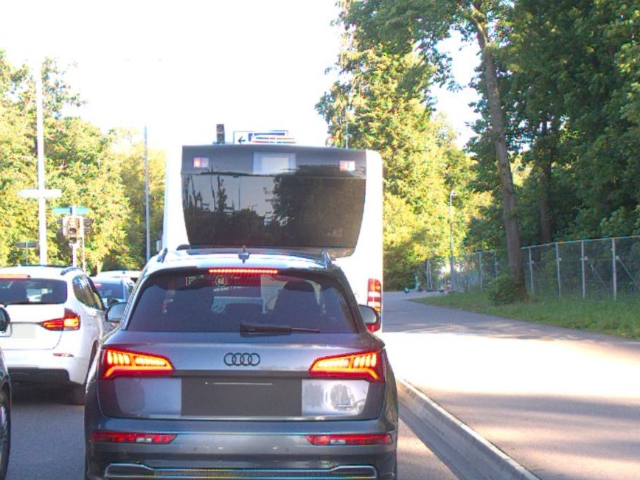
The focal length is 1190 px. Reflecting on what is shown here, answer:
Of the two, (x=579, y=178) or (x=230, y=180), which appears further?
(x=579, y=178)

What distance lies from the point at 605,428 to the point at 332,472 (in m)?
4.39

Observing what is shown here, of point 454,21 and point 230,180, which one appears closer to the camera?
point 230,180

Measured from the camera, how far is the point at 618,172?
38.3m

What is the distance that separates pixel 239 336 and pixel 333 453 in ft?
2.65

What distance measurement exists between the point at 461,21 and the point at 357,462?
3491 centimetres

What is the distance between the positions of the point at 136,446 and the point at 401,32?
33.6 metres

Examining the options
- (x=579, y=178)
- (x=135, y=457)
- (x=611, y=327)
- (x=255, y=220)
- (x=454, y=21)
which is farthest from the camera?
(x=579, y=178)

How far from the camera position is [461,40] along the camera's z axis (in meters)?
41.6

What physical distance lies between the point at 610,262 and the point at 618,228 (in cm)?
281

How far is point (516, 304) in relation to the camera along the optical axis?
112ft

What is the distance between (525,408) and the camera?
11.8 m

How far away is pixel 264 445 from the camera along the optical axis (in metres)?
6.43

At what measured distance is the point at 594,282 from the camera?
40.6 meters

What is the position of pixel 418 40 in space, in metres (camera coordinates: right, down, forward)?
(3.07, -5.96, 37.67)

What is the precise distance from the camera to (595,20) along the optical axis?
39313mm

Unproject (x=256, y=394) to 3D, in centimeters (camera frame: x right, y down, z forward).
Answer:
(-35, 81, 656)

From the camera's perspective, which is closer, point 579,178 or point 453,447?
point 453,447

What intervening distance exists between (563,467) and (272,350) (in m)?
2.74

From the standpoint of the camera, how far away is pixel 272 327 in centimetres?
658

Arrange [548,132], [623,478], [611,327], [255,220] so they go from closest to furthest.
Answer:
[623,478] < [255,220] < [611,327] < [548,132]

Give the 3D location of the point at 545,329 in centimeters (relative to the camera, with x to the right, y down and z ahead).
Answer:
(472, 180, 2508)

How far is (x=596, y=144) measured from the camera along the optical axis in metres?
36.2
